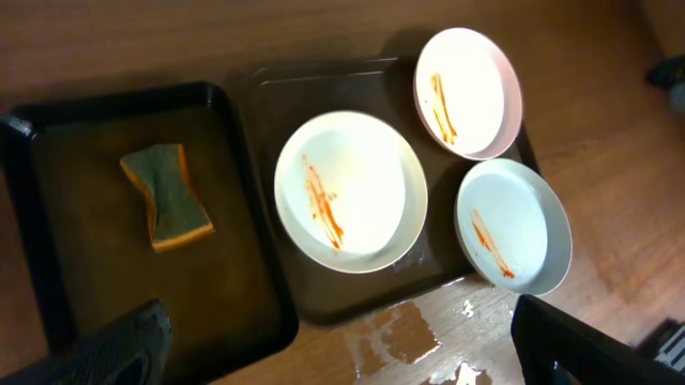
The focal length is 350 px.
Question: sponge visible? (yes/no)
Answer: yes

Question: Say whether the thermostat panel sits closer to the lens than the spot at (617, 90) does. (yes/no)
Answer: This image doesn't seem to have a thermostat panel in it.

